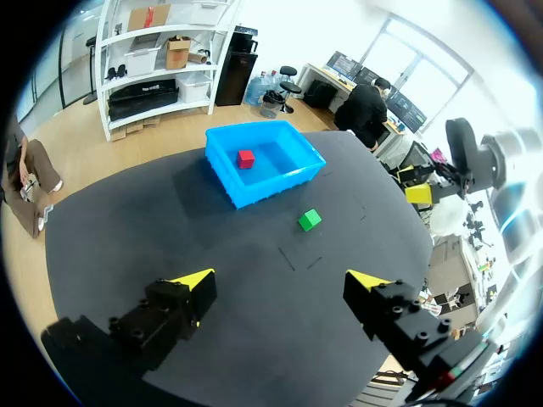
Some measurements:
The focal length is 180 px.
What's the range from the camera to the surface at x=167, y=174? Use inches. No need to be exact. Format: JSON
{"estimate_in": 12}
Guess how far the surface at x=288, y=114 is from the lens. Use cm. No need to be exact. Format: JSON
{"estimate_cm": 216}
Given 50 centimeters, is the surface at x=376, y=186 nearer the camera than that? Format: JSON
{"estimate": false}
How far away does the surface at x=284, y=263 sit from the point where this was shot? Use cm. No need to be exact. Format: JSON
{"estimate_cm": 31}
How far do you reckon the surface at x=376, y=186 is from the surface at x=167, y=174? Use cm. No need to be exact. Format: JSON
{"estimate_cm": 65}
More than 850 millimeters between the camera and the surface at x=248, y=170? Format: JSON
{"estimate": false}
